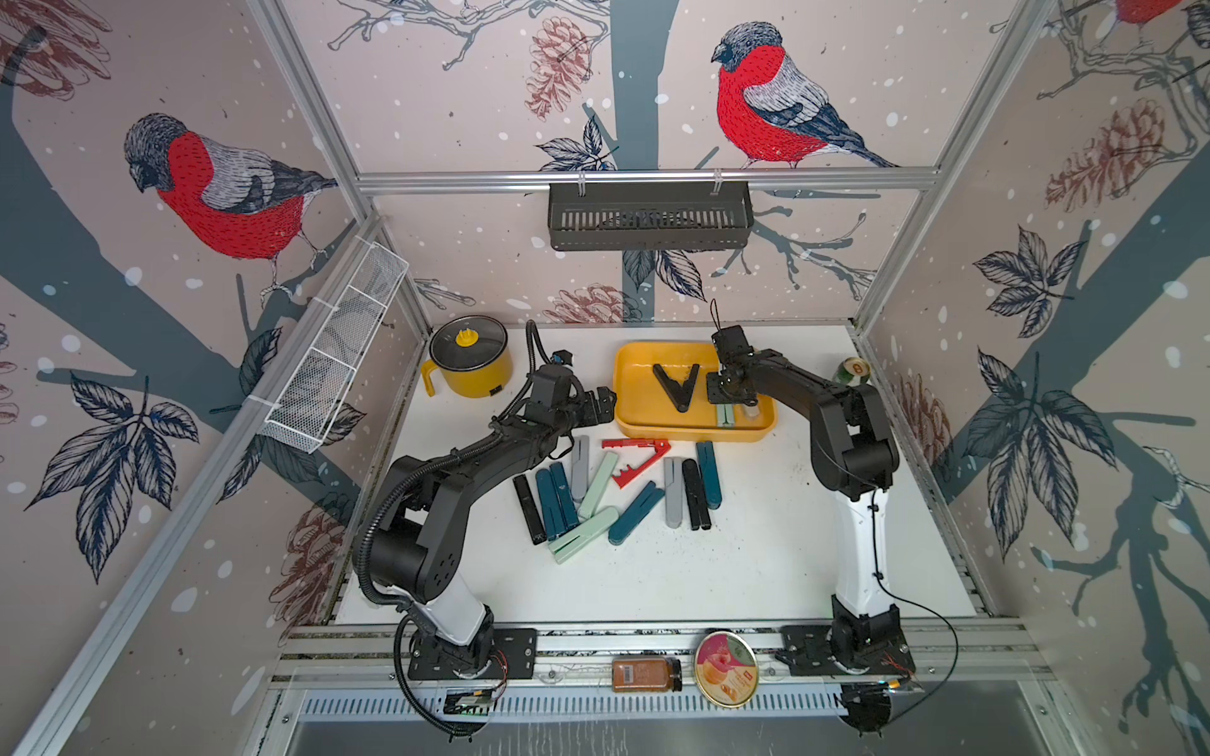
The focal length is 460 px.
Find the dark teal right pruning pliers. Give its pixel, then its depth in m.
(707, 462), 0.951 m
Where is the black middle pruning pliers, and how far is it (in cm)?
(698, 511), 88.7 cm
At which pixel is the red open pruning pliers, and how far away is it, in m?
(629, 475), 0.939 m
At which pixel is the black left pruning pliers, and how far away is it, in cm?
(525, 495), 90.0 cm
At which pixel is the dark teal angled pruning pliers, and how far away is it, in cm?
(650, 494), 91.0 cm
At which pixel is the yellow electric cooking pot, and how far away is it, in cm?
(471, 354), 101.8 cm
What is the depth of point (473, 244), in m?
1.089
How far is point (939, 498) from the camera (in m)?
0.970
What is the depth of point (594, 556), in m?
0.857
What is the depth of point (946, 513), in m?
0.952
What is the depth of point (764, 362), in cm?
77.7
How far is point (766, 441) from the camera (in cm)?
99.8
